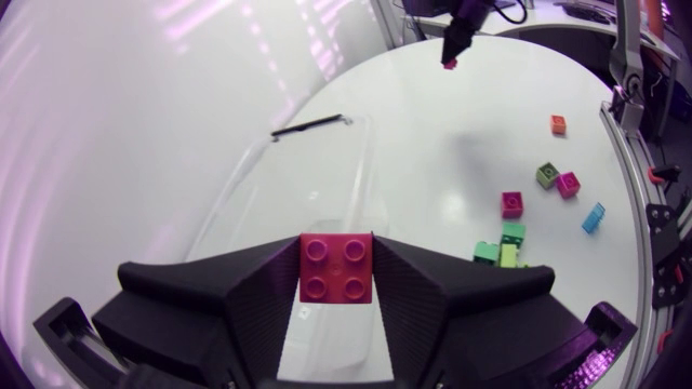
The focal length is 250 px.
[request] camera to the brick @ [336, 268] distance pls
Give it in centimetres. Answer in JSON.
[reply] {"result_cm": 9.6}
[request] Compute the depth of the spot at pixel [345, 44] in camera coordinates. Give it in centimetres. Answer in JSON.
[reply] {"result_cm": 101.4}
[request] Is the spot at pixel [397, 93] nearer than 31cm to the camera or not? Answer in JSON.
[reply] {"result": false}
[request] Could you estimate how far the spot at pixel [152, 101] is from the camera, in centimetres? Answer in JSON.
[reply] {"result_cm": 42.5}
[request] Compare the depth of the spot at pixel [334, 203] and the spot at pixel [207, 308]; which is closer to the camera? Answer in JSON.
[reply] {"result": "spot at pixel [207, 308]"}
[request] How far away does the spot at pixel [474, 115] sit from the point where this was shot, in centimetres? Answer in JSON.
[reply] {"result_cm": 45.1}
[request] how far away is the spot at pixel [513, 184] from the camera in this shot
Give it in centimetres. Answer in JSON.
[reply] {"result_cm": 31.3}
